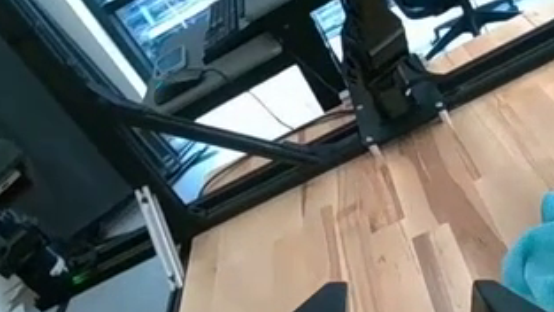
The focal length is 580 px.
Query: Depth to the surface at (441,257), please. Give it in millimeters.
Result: Estimated at 567 millimeters.
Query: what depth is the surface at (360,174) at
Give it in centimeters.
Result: Depth: 78.0 centimeters.
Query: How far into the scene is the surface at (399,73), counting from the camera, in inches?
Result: It's 30.6 inches away.
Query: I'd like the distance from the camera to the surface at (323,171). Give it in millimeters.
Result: Around 840 millimeters.
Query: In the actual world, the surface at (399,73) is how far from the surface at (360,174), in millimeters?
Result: That's roughly 148 millimeters.
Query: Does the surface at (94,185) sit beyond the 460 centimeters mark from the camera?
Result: No.
